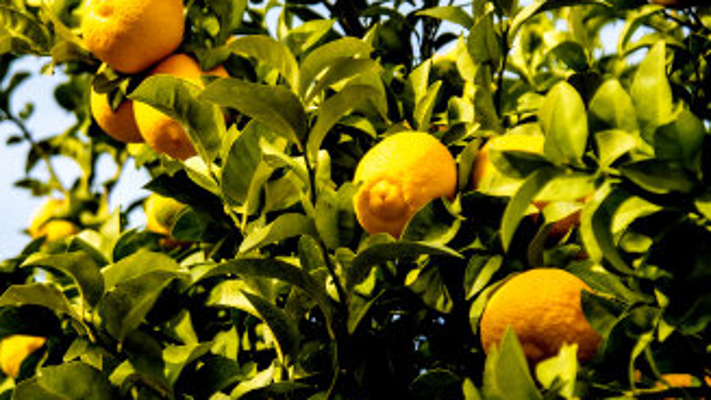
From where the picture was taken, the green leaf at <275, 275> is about 834 mm away.
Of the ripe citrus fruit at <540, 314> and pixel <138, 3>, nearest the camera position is the ripe citrus fruit at <540, 314>.
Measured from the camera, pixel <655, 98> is 826 mm away.
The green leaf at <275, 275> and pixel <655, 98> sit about 264 mm from each other.
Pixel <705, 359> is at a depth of 821 mm.
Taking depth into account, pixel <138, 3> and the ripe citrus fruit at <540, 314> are 405 mm apart.
